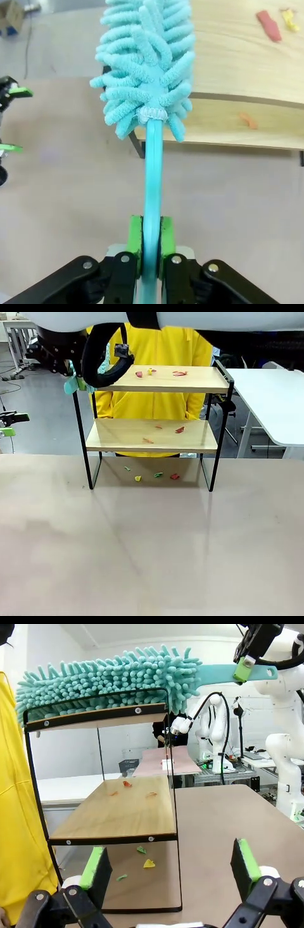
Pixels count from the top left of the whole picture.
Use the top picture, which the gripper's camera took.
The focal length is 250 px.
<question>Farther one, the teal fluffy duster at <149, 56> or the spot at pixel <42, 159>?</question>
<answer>spot at pixel <42, 159></answer>
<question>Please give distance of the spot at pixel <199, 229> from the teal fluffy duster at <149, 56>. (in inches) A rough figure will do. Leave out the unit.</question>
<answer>17</answer>
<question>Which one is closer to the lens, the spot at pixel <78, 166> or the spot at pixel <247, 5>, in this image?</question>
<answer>spot at pixel <247, 5></answer>
